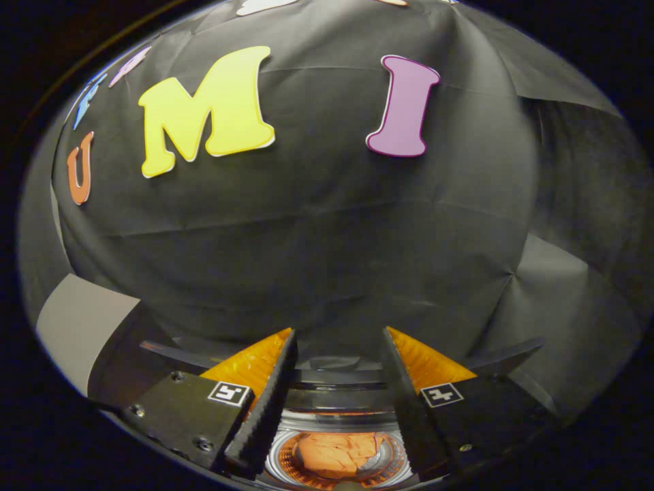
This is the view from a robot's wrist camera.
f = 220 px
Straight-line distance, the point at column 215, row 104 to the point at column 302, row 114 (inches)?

Approx. 7.9in.

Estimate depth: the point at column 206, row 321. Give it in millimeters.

Approx. 601mm.

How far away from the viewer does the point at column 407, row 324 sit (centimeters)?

Approx. 56.5cm.

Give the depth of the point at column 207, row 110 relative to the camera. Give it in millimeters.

Approx. 325mm.

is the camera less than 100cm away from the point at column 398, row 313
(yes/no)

Yes.

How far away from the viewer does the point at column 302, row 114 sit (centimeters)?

Approx. 35.6cm.

